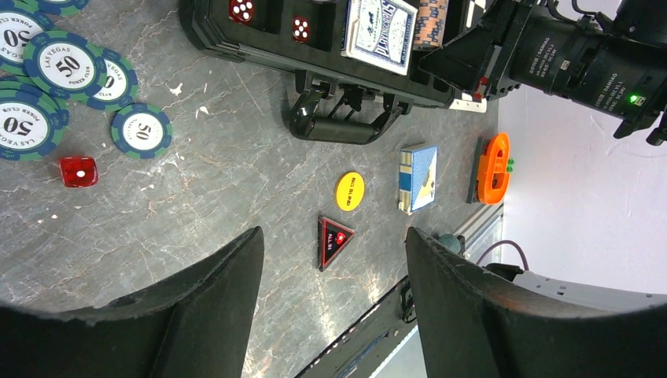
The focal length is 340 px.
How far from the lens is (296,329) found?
1.313 ft

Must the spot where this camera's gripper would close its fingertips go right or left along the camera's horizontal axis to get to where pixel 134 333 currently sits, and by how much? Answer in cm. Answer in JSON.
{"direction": "left", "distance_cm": 3.0}

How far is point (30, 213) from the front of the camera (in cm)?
21.2

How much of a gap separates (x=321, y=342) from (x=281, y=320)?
8.5cm

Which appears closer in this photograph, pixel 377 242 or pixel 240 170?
pixel 240 170

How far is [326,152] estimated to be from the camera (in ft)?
1.243

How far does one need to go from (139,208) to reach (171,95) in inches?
3.48

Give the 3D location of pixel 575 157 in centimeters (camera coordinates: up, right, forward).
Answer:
(6.4, 45.8, 65.2)

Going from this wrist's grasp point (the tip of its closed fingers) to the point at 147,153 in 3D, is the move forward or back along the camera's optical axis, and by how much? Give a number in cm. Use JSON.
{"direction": "forward", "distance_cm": 10.0}

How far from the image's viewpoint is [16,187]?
0.674 feet

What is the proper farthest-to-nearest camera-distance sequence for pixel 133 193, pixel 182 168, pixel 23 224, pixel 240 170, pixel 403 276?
pixel 403 276, pixel 240 170, pixel 182 168, pixel 133 193, pixel 23 224

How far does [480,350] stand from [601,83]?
28.6 centimetres

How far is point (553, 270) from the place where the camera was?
0.778 metres

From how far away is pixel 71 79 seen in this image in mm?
208

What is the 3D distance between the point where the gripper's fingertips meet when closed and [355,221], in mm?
290

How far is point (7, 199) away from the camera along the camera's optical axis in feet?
0.667

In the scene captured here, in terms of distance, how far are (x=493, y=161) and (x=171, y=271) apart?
22.94 inches

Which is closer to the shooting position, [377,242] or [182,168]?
[182,168]

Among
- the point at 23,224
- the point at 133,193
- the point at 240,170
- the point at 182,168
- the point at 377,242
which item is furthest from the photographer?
the point at 377,242

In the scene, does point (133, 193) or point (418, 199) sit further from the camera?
point (418, 199)

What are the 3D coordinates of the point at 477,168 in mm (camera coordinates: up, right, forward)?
(42, 265, 651)

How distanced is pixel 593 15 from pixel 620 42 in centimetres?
3.4

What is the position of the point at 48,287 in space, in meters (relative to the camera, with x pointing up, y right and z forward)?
(-0.065, -0.195, 0.226)

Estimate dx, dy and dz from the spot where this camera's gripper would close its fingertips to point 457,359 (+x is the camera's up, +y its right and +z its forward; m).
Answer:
(-0.024, 0.032, -0.065)

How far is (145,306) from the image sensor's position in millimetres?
65

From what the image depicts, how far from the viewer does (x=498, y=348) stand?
0.063 metres

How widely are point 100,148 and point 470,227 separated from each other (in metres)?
0.645
